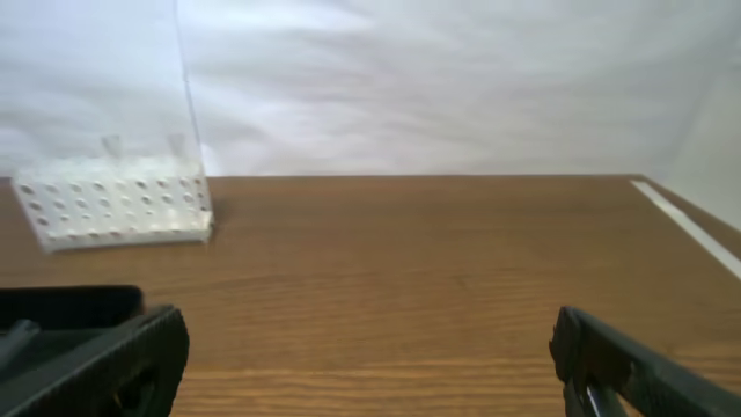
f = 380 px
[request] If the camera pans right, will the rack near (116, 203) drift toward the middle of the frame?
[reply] No.
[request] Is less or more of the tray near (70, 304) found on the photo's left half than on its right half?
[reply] More.
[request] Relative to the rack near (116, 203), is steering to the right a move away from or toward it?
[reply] Away from.
